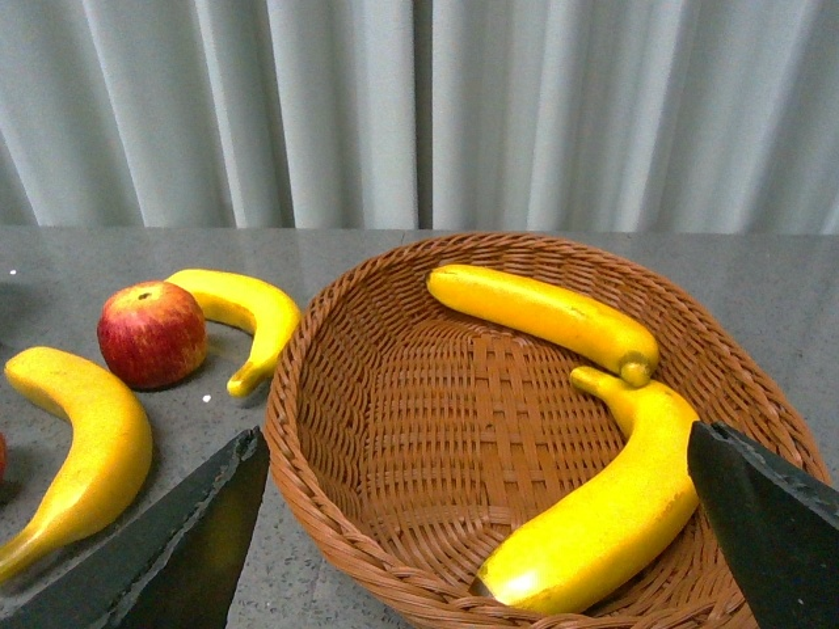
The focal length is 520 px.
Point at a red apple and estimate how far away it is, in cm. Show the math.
Pixel: (152, 328)
Edges: (139, 283), (165, 386)
Size in the image = sqrt((165 - 139)^2 + (386 - 283)^2) = 106 px
True size: about 7.5 cm
Depth = focal length * true size / size in the image = 520 * 7.5 / 106 = 36.8 cm
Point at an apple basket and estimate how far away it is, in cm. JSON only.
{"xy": [426, 426], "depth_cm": 32.1}
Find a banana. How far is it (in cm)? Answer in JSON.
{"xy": [100, 477], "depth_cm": 25.9}
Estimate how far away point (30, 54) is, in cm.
54.6
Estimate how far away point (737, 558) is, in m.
0.088
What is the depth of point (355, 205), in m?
0.668
